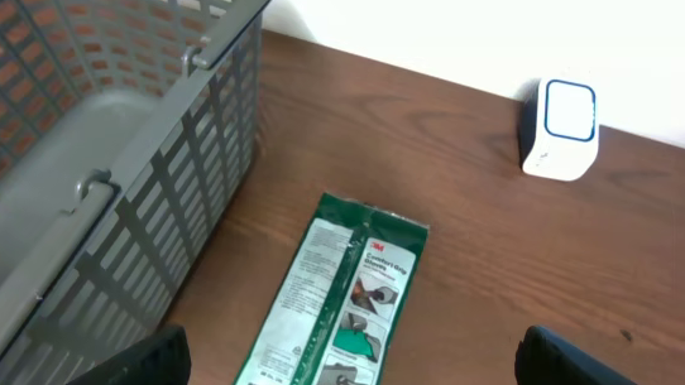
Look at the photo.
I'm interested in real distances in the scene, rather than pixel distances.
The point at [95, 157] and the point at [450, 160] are 45.8 centimetres apart.
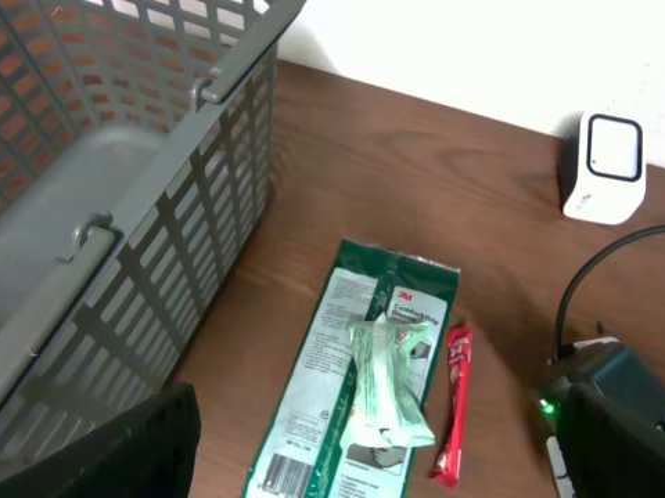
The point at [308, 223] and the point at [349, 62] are 26.8 centimetres apart.
